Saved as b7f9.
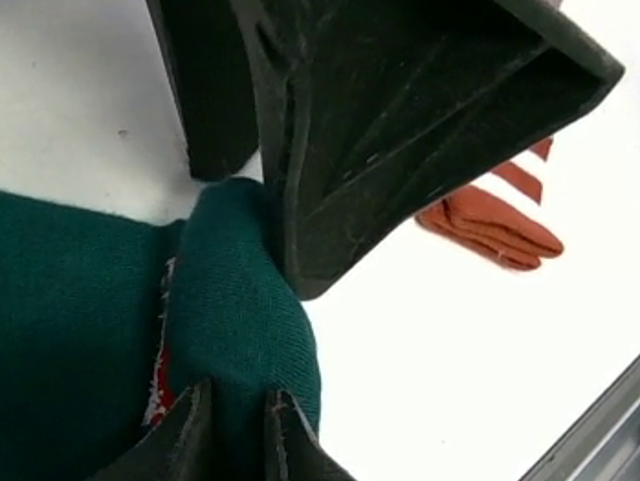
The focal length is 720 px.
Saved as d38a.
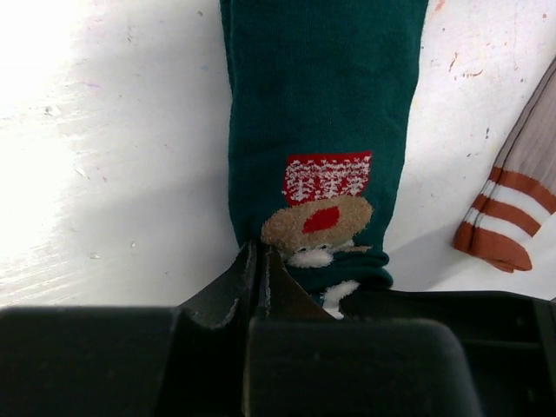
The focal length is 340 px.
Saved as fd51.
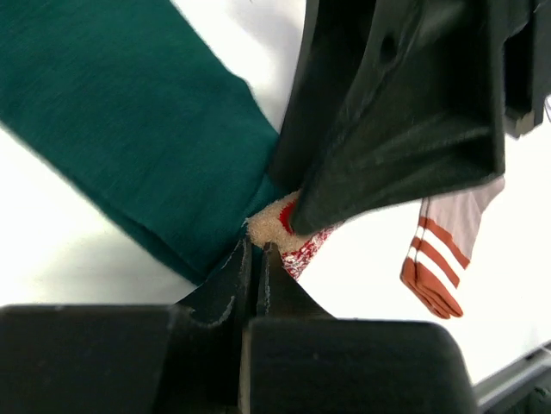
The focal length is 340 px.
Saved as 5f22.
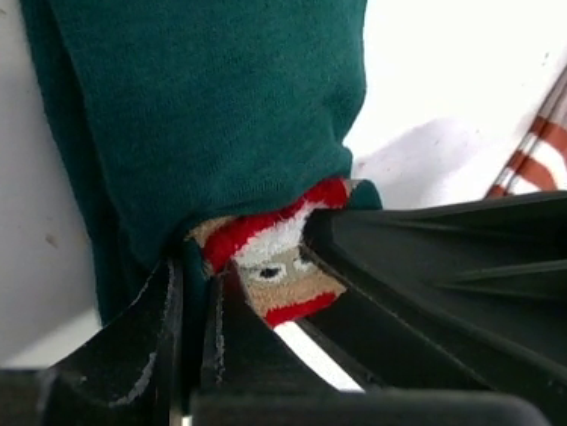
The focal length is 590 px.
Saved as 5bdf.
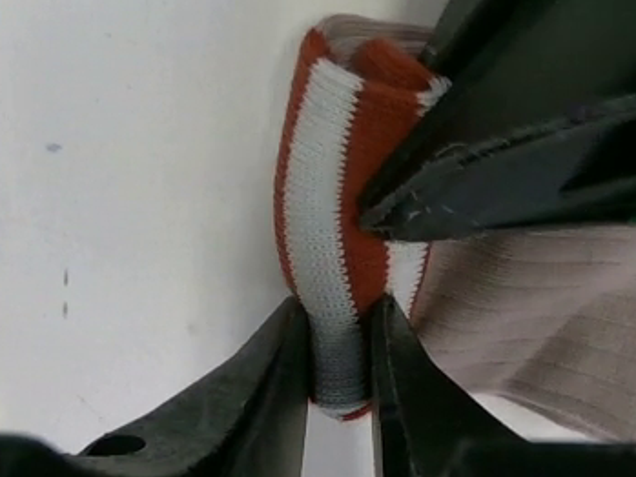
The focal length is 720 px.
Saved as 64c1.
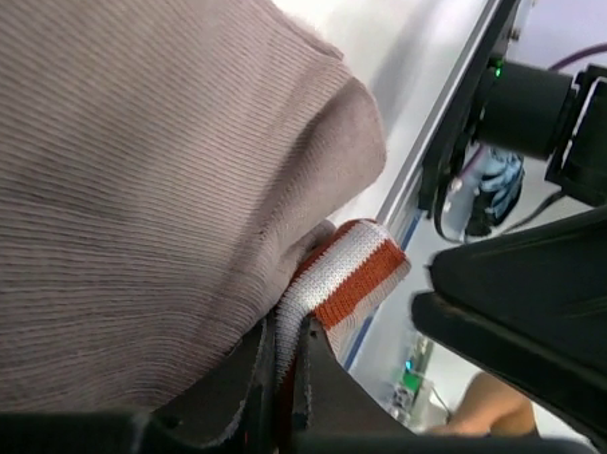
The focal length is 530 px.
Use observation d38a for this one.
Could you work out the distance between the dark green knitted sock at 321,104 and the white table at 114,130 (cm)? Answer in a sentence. It comes to 7.5 cm.
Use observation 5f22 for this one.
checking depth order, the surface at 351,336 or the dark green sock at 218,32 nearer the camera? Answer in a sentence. The dark green sock at 218,32 is nearer the lens.
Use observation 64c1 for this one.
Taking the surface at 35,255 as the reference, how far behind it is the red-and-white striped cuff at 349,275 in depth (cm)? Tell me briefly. Roughly 7.4 cm.
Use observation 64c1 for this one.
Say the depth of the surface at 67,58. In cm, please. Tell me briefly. Depth: 7.2 cm.
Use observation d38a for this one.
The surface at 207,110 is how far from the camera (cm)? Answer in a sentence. Its depth is about 12.7 cm.
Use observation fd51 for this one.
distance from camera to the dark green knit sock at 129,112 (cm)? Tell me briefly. Estimated at 13.3 cm.
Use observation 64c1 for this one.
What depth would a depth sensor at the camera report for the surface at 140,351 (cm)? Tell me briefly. About 10.7 cm from the camera.
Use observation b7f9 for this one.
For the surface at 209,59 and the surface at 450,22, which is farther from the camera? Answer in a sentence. I'd go with the surface at 209,59.
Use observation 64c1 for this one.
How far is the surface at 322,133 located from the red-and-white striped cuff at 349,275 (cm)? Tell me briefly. 4.2 cm or so.
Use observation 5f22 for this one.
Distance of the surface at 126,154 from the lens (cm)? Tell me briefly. 12.4 cm, roughly.
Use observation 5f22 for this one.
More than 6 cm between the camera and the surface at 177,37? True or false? True.
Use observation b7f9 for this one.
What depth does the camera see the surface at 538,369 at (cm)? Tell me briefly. Somewhere near 29.2 cm.
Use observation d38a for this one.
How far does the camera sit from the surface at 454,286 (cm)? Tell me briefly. About 23.6 cm from the camera.
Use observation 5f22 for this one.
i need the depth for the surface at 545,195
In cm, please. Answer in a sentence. It's 16.3 cm away.
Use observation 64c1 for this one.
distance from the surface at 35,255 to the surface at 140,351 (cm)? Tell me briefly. Best guess: 3.6 cm.
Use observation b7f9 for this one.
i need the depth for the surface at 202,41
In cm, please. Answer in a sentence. It's 15.7 cm away.
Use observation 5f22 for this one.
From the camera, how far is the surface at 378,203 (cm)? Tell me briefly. Approximately 17.7 cm.
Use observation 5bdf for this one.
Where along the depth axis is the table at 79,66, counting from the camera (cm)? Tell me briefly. 13.9 cm from the camera.
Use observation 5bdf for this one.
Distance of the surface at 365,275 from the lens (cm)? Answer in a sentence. It's about 13.5 cm away.
